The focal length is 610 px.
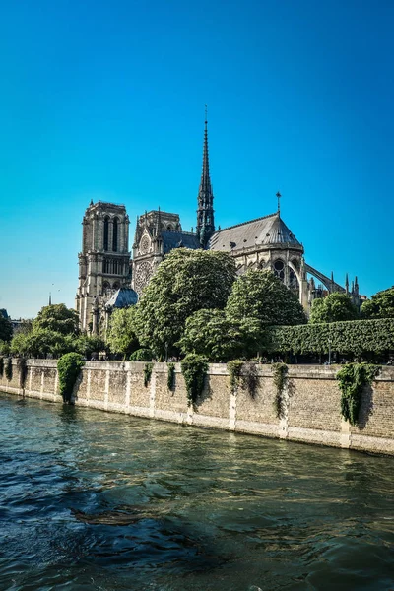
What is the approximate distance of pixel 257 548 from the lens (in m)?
13.5

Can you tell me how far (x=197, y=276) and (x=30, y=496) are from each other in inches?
1173

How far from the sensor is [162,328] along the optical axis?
45.2m

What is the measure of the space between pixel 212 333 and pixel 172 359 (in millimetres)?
11145

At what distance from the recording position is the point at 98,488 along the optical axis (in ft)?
62.6

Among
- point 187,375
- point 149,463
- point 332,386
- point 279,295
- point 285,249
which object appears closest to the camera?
point 149,463

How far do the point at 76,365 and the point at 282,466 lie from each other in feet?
99.8

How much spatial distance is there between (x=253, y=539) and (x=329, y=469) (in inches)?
332

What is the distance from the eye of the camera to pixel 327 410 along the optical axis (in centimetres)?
2719

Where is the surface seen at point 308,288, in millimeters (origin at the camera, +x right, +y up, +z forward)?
(13800, 912, 75438)

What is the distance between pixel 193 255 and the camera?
160 feet

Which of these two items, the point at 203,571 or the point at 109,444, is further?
the point at 109,444

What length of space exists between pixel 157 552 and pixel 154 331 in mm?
32695

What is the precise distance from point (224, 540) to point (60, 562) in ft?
12.4

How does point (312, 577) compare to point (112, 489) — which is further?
point (112, 489)

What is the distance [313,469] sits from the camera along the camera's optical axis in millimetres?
21953

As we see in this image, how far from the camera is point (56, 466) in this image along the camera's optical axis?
22.5 m

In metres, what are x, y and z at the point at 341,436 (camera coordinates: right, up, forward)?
(6.19, -6.06, 26.20)

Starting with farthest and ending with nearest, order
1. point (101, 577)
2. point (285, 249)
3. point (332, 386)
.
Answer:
point (285, 249) → point (332, 386) → point (101, 577)

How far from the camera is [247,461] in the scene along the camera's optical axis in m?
23.5

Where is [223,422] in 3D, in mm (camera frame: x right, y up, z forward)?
(1403, -6802, 32844)

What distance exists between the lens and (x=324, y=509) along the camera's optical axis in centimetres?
1680

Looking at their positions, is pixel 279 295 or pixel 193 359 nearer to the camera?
pixel 193 359
